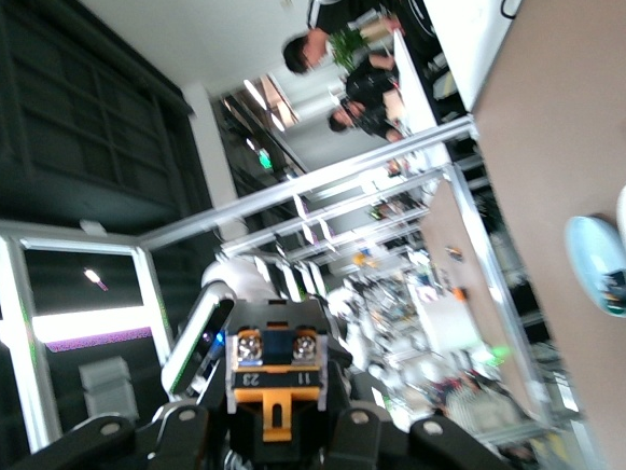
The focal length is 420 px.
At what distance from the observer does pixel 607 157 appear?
0.622 meters

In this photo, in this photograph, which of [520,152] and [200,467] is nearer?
[200,467]

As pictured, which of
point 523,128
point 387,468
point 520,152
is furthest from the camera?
point 520,152

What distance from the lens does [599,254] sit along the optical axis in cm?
70.9

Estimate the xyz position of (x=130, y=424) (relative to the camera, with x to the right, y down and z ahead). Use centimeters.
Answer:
(-5.0, 5.2, 11.3)

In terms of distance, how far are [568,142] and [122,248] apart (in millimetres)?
1330

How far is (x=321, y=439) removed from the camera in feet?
0.437

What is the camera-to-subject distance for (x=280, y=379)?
12.7 centimetres

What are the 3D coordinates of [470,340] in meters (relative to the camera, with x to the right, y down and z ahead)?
(0.966, 0.645, 2.565)

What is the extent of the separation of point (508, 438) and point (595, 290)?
4.604 feet

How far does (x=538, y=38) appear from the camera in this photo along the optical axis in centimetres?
70.1

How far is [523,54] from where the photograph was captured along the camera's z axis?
2.537 ft

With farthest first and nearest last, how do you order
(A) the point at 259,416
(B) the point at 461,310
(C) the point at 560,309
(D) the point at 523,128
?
(B) the point at 461,310 → (C) the point at 560,309 → (D) the point at 523,128 → (A) the point at 259,416

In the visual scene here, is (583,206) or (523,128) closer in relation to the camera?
(583,206)

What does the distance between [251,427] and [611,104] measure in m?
0.662

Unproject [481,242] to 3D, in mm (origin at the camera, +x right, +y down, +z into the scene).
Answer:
(709, 29, 1760)

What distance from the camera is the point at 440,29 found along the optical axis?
1247 millimetres

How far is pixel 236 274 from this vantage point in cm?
29.9

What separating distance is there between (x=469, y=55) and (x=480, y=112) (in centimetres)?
16.2

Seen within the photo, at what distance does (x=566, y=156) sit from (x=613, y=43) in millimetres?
258

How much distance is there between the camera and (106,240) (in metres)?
1.333

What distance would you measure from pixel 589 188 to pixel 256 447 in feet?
2.526

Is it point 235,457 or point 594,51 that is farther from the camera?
point 594,51
